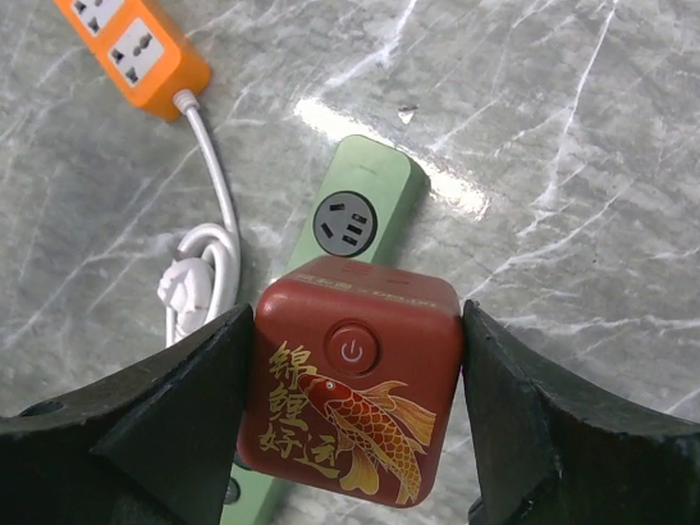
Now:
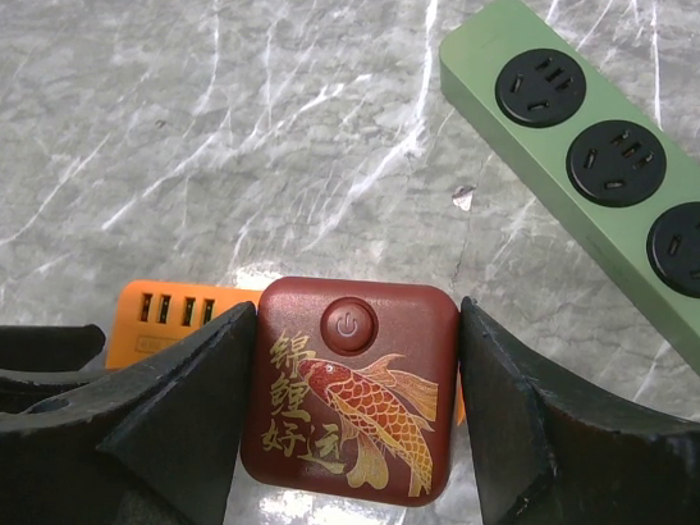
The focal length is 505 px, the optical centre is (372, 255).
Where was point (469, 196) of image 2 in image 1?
[411, 113]
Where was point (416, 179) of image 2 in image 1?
[377, 87]
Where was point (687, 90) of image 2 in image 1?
[613, 72]
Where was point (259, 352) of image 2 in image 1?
moved
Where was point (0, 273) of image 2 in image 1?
[72, 74]
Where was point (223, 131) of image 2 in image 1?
[248, 1]
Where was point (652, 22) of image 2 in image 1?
out of view
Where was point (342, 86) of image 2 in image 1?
out of view
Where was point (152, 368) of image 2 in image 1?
on the gripper
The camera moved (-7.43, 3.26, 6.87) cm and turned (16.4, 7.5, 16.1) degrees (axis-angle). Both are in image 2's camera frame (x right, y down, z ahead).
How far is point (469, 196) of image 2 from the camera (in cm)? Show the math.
In image 1: (411, 113)
Lens distortion: small
Corrected for the turn = (411, 113) rotated by (-16.4, -7.5, -16.1) degrees = (325, 263)
Shift in x = 325 - 469 = -144 px
Pixels from centre = 325 - 372 = -47 px
Depth = (focal length * move right - pixels from centre * move ahead) / shift = (505 * (-7.43) - (-47) * 6.87) / (-144) = (-3752.15 - (-322.89)) / (-144) = -3429.26 / (-144) = 23.8 cm
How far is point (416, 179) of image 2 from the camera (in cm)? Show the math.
In image 1: (377, 87)
Lens distortion: small
Corrected for the turn = (377, 87) rotated by (-16.4, -7.5, -16.1) degrees = (287, 249)
Shift in x = 287 - 416 = -129 px
Pixels from centre = 287 - 372 = -85 px
Depth = (focal length * move right - pixels from centre * move ahead) / shift = (505 * (-7.43) - (-85) * 6.87) / (-129) = (-3752.15 - (-583.95)) / (-129) = -3168.2 / (-129) = 24.6 cm
